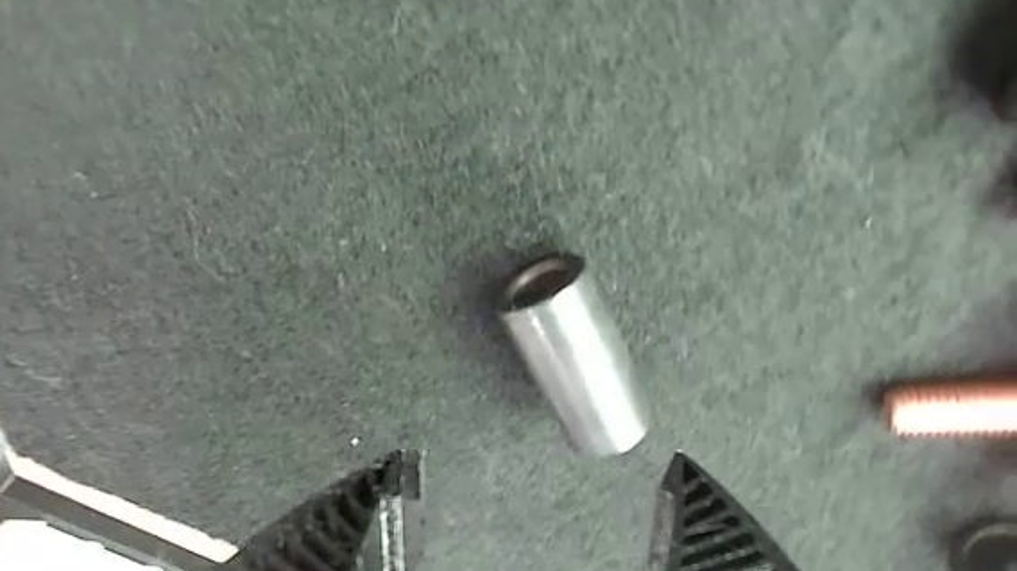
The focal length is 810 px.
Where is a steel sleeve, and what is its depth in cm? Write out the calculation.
Position in the image: (573, 360)
Opposite edges: (529, 264), (624, 454)
Apparent span = sqrt((624 - 529)^2 + (454 - 264)^2) = 212 px
Physical span ≈ 4.3 cm
Depth = focal length * physical span / apparent span = 810 * 4.3 / 212 = 16.4 cm
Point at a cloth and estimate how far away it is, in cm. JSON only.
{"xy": [230, 149], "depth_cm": 14.9}
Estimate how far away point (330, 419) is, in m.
0.177
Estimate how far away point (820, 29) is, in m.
0.135
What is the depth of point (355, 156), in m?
0.149
